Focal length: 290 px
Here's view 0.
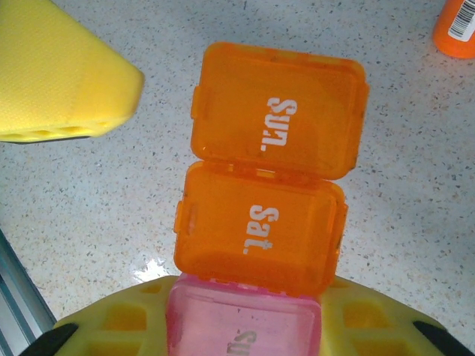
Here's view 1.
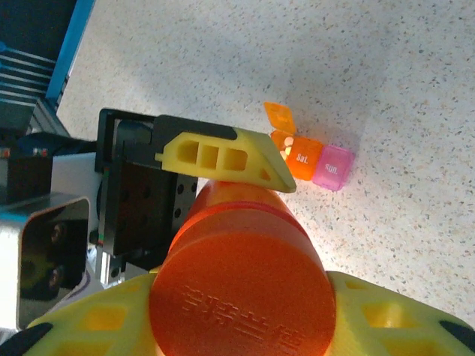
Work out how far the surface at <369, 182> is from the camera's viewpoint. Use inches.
About 10.9 in.
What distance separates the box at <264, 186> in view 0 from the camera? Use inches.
About 2.7 in.
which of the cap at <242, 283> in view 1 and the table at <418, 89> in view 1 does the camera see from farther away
The table.
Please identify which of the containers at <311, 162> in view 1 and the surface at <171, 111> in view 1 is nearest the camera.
The containers at <311, 162> in view 1.
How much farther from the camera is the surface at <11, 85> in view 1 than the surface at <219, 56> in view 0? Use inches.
20.5 in.
